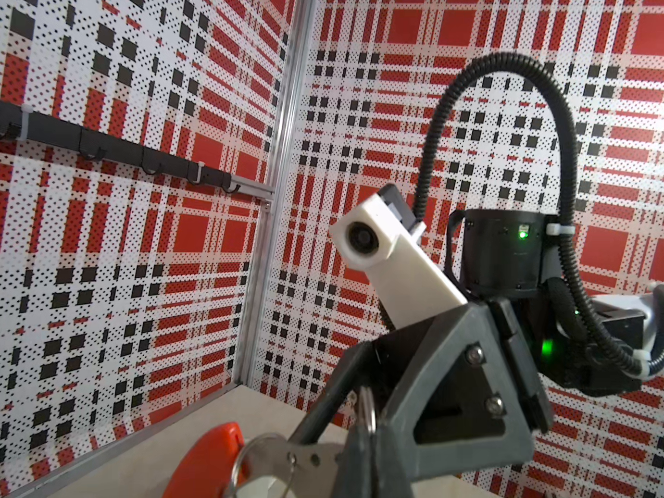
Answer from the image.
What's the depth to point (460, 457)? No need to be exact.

11 cm.

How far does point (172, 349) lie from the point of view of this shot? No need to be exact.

70 cm.

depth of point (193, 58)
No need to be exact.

59 cm.

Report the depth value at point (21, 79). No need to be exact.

41 cm.

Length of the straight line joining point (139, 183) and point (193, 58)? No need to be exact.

22 cm.

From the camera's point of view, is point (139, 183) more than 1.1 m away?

No.

